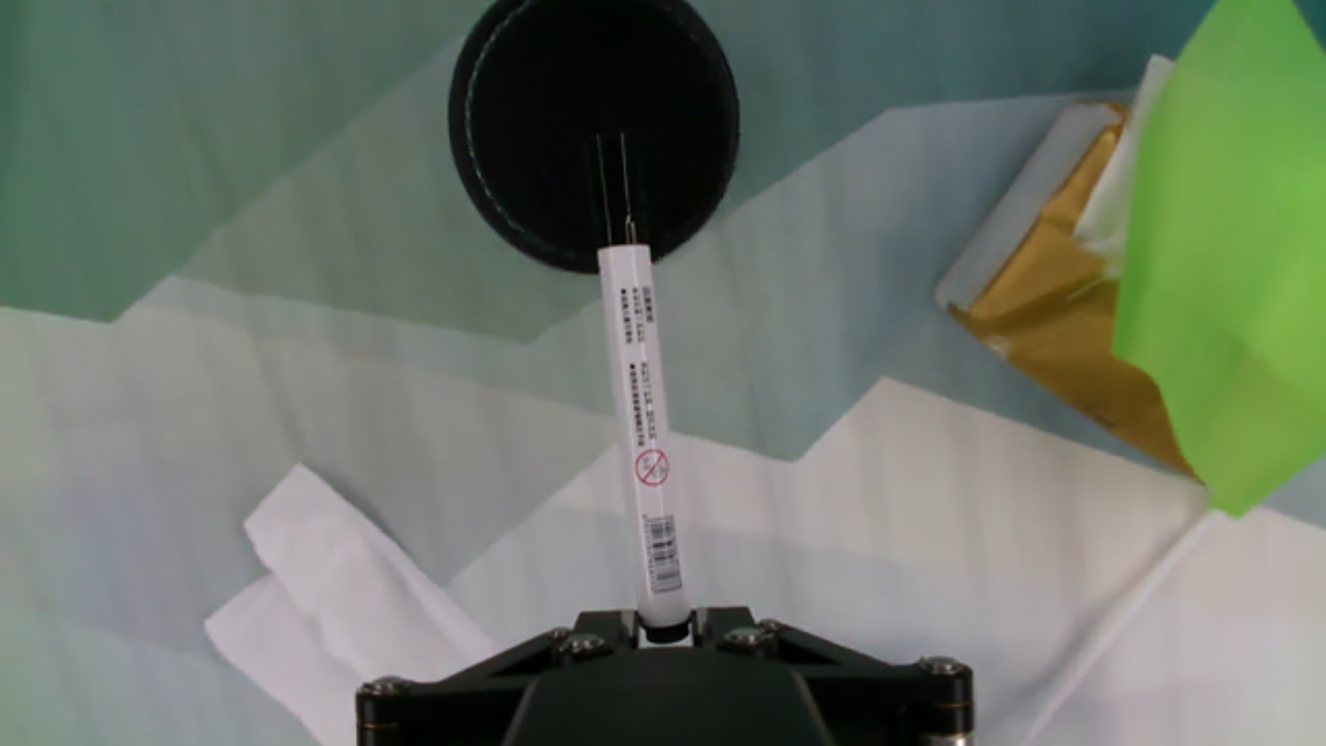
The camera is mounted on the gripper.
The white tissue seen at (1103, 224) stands 2.4 inches high.
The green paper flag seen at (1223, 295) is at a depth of 12.4 inches.
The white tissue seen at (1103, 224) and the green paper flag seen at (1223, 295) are 1.8 inches apart.
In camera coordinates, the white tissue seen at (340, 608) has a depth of 17.0 inches.
